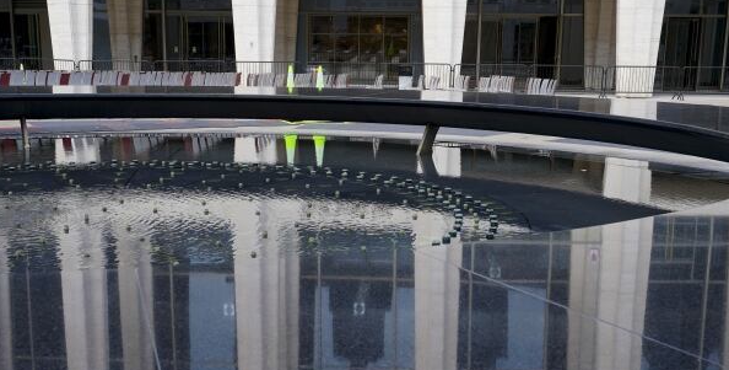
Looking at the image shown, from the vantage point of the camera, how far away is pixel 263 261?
4.80 metres

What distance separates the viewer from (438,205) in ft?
32.6

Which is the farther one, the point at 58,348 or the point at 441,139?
the point at 441,139

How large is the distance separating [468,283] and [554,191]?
712 centimetres

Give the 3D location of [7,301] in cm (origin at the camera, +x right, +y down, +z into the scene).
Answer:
(-168, 55, 406)

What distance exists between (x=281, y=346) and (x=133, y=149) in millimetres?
11593

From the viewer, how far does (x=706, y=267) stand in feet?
14.7

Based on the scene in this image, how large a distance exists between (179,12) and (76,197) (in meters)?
25.1

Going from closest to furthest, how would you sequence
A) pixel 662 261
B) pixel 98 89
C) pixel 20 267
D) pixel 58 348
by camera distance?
pixel 58 348 < pixel 662 261 < pixel 20 267 < pixel 98 89

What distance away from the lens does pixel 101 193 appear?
10461 millimetres

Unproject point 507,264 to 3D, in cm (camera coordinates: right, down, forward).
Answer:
(76, 42, 459)

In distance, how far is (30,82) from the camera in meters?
20.4

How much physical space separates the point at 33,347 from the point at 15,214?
6160 mm

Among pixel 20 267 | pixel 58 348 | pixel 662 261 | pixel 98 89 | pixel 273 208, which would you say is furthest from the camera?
pixel 98 89

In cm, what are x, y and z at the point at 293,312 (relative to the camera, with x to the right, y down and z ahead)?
(-32, 58, 394)

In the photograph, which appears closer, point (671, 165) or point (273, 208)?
point (273, 208)

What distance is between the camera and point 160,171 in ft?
39.8

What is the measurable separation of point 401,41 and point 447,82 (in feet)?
22.0

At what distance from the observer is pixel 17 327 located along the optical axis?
3717 millimetres

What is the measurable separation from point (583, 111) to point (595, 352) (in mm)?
7739

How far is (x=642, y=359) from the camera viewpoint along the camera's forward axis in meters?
3.32

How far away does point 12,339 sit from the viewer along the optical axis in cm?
357

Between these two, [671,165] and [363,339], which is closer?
[363,339]
